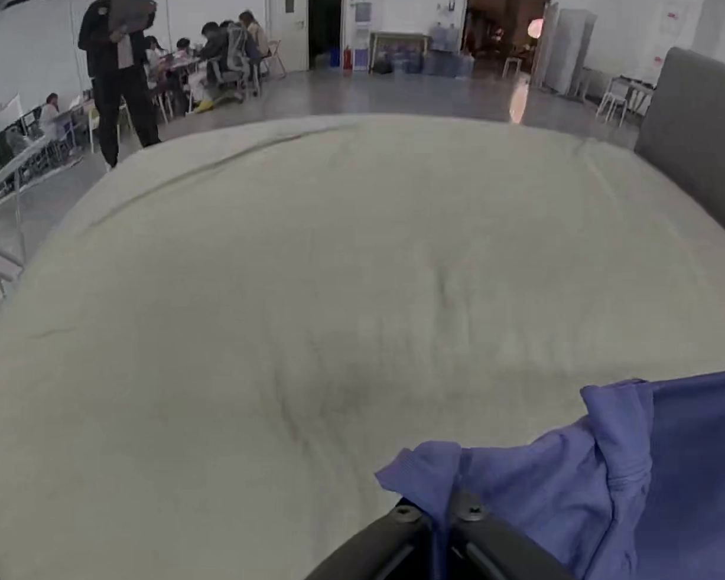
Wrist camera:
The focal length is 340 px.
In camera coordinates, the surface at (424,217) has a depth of 54 cm.
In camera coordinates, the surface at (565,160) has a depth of 80 cm.
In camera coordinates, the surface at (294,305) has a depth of 41 cm.
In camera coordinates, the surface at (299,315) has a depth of 40 cm.
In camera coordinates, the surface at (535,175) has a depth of 70 cm.
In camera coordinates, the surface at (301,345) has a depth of 37 cm.
